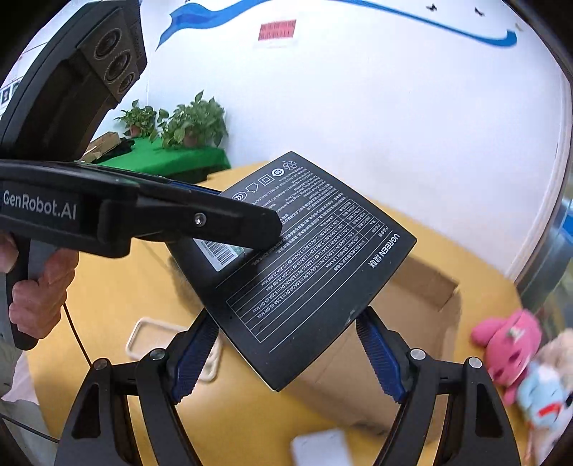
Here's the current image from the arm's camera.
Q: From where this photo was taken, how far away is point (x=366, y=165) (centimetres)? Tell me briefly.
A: 85.7 centimetres.
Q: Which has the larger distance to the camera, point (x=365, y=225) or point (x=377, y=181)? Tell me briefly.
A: Point (x=377, y=181) is further.
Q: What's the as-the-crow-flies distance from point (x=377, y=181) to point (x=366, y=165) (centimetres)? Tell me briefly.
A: Roughly 8.0 centimetres.
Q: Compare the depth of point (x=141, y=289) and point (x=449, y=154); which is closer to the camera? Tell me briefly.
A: Going with point (x=141, y=289).
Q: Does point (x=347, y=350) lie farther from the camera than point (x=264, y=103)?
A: No
